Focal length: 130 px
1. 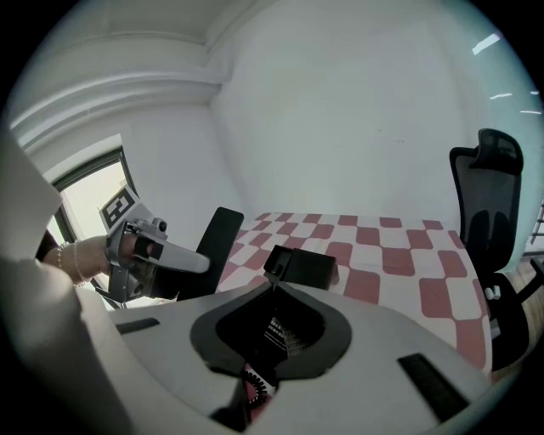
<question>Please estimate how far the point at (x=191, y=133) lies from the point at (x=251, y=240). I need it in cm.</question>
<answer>147.1 cm</answer>
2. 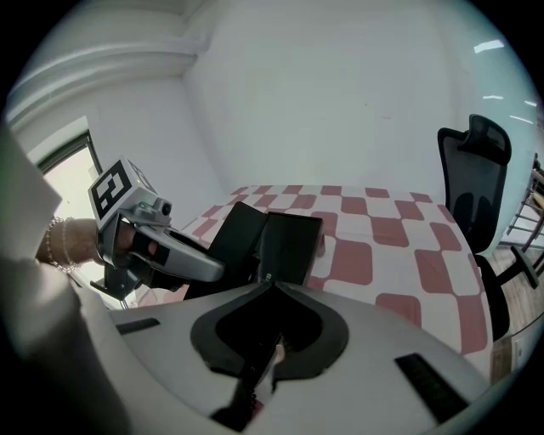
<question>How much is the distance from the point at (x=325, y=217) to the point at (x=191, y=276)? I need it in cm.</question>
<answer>28.0 cm</answer>
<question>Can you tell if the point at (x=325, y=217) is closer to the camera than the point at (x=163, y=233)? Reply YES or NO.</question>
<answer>NO</answer>
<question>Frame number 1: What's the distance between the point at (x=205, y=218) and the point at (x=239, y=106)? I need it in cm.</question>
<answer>123.7 cm</answer>
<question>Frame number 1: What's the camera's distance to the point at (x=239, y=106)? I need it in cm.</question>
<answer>101.2 cm</answer>
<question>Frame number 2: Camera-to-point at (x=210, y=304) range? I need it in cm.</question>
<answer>6.2 cm</answer>
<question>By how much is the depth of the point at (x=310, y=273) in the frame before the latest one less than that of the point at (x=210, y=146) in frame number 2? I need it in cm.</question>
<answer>108.4 cm</answer>
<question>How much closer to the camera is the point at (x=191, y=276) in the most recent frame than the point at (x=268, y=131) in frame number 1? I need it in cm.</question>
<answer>89.6 cm</answer>
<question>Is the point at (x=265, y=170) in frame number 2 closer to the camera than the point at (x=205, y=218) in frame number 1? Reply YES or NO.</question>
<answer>YES</answer>
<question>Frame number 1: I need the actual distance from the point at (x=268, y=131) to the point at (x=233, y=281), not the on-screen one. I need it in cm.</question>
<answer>116.2 cm</answer>
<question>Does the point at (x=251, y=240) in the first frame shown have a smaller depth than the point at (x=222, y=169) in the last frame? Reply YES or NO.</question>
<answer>YES</answer>
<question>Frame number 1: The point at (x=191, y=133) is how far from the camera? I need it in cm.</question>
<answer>113.8 cm</answer>
